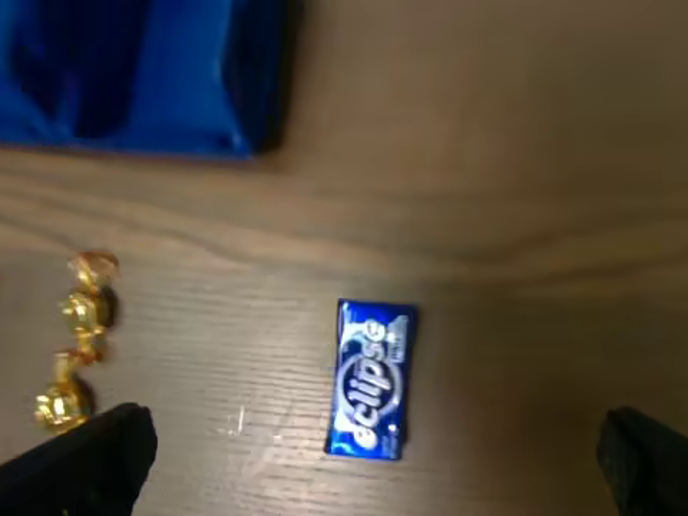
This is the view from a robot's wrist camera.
**Question:** Could you estimate how far the spot at pixel <347, 42> is from the camera?
Options: 282 millimeters | 592 millimeters | 408 millimeters | 195 millimeters
**Answer:** 282 millimeters

**Question:** How far is it from the spot at pixel <459, 350> over to the spot at pixel <347, 42>?
Options: 97 millimeters | 49 millimeters | 192 millimeters
**Answer:** 192 millimeters

**Question:** The spot at pixel <227, 271>: less than 500 millimeters from camera?
Options: No | Yes
**Answer:** Yes

**Question:** Kindly provide the distance between the spot at pixel <387, 135> and the spot at pixel <227, 271>.
Options: 120 millimeters | 62 millimeters | 32 millimeters
**Answer:** 120 millimeters

**Question:** Where along the depth axis is the spot at pixel <387, 135>, counting from the camera?
Options: 271 millimeters | 403 millimeters
**Answer:** 271 millimeters

**Question:** How much more depth does the spot at pixel <69, 152> have than the spot at pixel <674, 310>?
Options: 51 millimeters | 29 millimeters
**Answer:** 51 millimeters

**Question:** what depth is the spot at pixel <275, 197> at
Options: 184 millimeters | 273 millimeters | 406 millimeters
**Answer:** 273 millimeters

**Question:** Where along the depth axis is the spot at pixel <459, 350>, counting from the camera?
Options: 115 millimeters | 1182 millimeters | 250 millimeters | 544 millimeters
**Answer:** 250 millimeters

